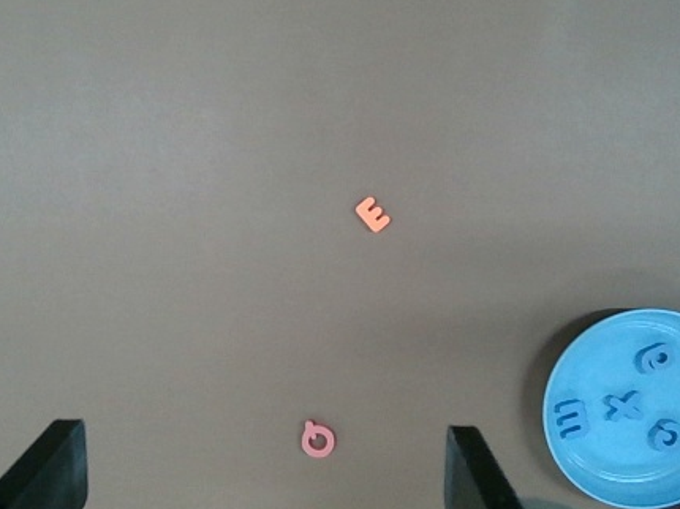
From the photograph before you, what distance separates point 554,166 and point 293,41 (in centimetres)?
28.2

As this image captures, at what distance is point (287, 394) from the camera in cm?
62.0

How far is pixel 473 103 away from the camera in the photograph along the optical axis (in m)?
0.596

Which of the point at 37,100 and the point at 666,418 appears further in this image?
the point at 666,418

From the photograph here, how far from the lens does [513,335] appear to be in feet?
2.049

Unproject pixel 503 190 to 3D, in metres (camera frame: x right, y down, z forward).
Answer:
(0.159, -0.063, 0.607)

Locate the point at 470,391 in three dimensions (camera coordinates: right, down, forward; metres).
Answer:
(0.130, 0.136, 0.629)

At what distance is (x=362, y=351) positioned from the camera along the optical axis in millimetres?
619

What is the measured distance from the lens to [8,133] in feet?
1.894

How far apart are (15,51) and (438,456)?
0.582 meters

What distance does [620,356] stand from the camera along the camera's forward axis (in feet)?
2.047

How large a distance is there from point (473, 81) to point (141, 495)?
1.745ft

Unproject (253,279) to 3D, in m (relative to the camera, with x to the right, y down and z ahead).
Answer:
(-0.086, 0.024, 0.605)

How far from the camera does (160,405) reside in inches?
24.24

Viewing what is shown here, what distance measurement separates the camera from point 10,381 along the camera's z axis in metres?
0.605

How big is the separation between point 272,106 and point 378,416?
326 millimetres

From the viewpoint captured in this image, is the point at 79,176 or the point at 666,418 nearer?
the point at 79,176

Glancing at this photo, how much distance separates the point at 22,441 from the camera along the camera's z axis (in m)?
0.613

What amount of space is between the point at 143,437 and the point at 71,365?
102mm

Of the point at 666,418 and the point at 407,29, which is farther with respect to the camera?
the point at 666,418

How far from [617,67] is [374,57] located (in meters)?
0.237
